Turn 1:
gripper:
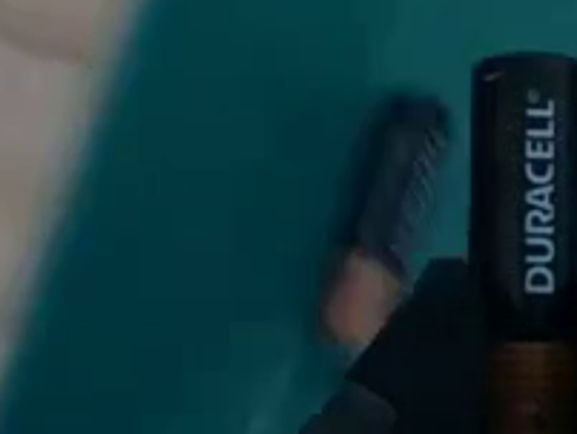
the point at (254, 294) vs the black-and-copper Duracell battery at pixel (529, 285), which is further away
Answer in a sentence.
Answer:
Out of the point at (254, 294) and the black-and-copper Duracell battery at pixel (529, 285), the one further from the camera is the point at (254, 294).
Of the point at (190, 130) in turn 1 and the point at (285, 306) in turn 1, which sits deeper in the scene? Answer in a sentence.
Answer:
As for the point at (190, 130) in turn 1 and the point at (285, 306) in turn 1, the farther away is the point at (285, 306) in turn 1.
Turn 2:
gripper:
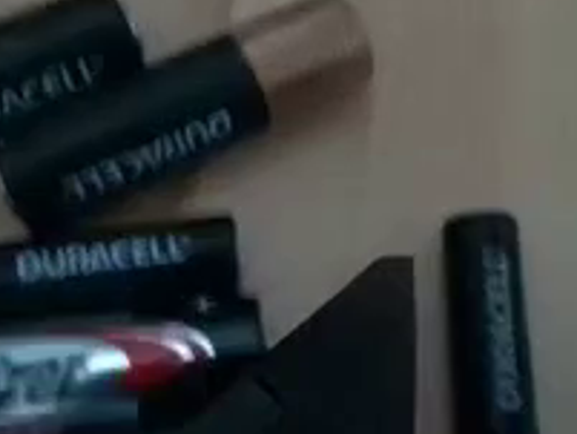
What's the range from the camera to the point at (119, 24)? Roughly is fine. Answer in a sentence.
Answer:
The z-distance from the camera to the point at (119, 24) is 122 mm.
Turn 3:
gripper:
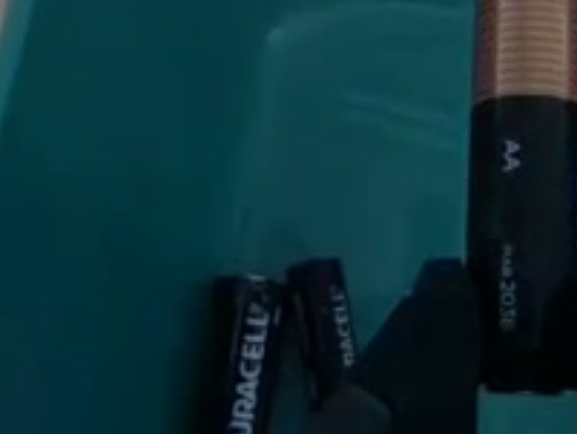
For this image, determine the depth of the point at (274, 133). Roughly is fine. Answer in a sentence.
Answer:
The range from the camera to the point at (274, 133) is 181 mm.
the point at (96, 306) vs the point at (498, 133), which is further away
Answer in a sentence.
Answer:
Of the point at (96, 306) and the point at (498, 133), the one farther from the camera is the point at (96, 306).
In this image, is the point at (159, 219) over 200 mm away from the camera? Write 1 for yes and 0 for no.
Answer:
0
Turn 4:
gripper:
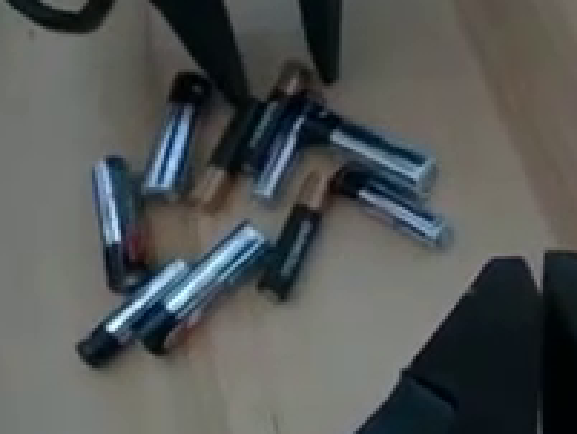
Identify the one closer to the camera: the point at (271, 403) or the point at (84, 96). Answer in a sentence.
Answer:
Weighing the point at (271, 403) against the point at (84, 96) for camera distance, the nearer is the point at (271, 403).
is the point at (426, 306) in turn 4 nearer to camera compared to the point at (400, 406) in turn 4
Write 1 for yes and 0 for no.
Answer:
0
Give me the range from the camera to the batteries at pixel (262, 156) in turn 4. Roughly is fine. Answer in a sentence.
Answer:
The batteries at pixel (262, 156) in turn 4 has a depth from the camera of 322 mm.
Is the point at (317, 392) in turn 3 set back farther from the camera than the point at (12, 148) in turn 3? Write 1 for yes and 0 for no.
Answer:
1
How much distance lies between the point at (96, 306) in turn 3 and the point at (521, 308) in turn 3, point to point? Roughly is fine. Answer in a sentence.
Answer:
Going straight from the point at (96, 306) in turn 3 to the point at (521, 308) in turn 3 covers 64 mm.
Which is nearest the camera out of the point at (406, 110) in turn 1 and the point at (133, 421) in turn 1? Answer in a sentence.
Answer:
Of the point at (406, 110) in turn 1 and the point at (133, 421) in turn 1, the lower depth value goes to the point at (133, 421) in turn 1.
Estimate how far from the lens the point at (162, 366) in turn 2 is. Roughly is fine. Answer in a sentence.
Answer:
The depth of the point at (162, 366) in turn 2 is 107 mm.
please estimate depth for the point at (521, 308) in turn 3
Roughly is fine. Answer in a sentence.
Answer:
From the look of it, the point at (521, 308) in turn 3 is 98 mm from the camera.
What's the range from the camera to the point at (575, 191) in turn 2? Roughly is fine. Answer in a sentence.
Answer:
The point at (575, 191) in turn 2 has a depth from the camera of 128 mm.
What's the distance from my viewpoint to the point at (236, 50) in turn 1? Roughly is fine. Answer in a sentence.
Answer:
From the lens, the point at (236, 50) in turn 1 is about 145 mm away.
